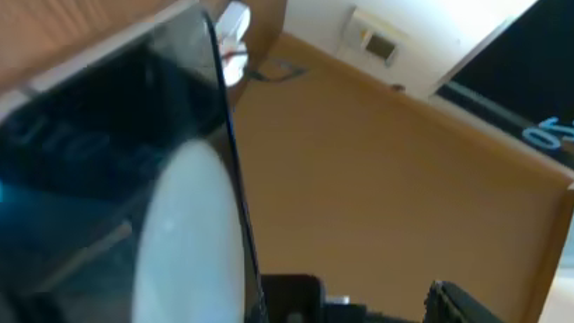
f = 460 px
Prompt: What's the camera depth reading for point [331, 259]? Report lengths in m.
Response: 0.926

Prompt: depth of point [333, 125]
Report lengths in m.
Response: 1.003

Prompt: In three-dimensional space, how far apart are point [331, 259] and point [395, 100]? Report lengths in m.
Response: 0.385

Prompt: What is the distance between the camera and point [395, 100]? Report lengths in m.
Response: 1.029

